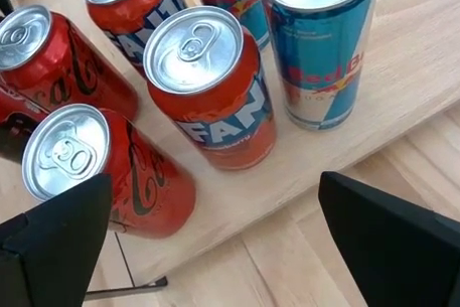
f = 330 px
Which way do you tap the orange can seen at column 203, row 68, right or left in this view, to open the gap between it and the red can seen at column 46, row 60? right
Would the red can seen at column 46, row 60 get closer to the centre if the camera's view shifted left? yes
